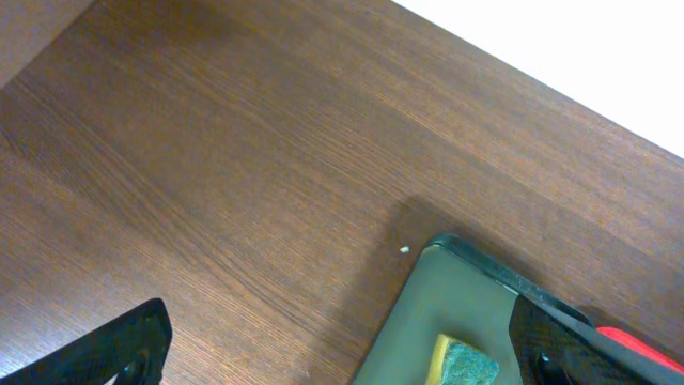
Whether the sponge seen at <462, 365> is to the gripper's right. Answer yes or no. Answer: yes
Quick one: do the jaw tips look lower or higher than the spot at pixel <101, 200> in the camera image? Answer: lower
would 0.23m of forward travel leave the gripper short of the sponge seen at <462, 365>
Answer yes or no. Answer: no
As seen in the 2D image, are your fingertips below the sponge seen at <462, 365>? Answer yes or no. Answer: no
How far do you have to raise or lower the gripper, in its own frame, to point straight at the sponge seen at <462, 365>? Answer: 0.214m down
